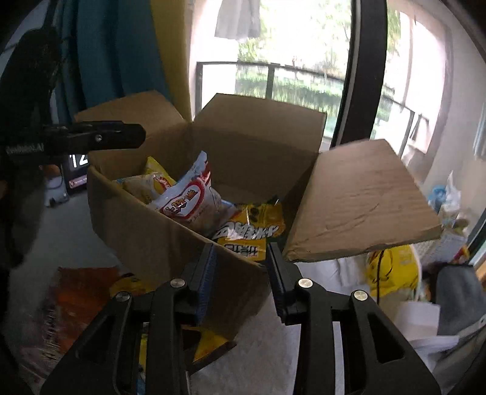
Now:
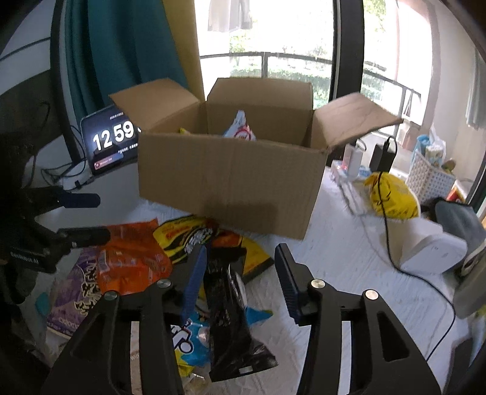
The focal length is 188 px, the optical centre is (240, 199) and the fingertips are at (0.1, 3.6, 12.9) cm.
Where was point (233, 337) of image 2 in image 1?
out of view
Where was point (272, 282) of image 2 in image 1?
[229, 364]
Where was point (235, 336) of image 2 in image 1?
out of view
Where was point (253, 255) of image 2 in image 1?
[208, 339]
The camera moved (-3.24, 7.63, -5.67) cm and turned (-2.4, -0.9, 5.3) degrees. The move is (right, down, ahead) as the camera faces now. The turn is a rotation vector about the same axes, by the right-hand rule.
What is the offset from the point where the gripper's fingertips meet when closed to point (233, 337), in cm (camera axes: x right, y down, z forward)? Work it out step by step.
Same point in image 1: out of view, so can't triangulate
Depth by eye ≈ 11.1 cm
Right of the camera ≈ -0.5 cm
Down from the camera ≈ 10.2 cm
Offset = (right, down, depth) − fingertips = (-0.5, 10.2, 11.1) − (0.1, 3.6, 12.9) = (-0.6, 6.6, -1.8) cm
Between the fingers? no
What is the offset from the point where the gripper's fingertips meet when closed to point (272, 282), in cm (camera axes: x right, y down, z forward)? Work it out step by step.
Same point in image 1: (229, 364)
Lens distortion: too large to triangulate
Depth by eye ≈ 21.1 cm
Right of the camera ≈ 3.9 cm
Down from the camera ≈ 10.2 cm
Offset = (right, down, depth) − fingertips = (3.9, 10.2, 21.1) − (0.1, 3.6, 12.9) = (3.8, 6.6, 8.2) cm
Between the fingers? no
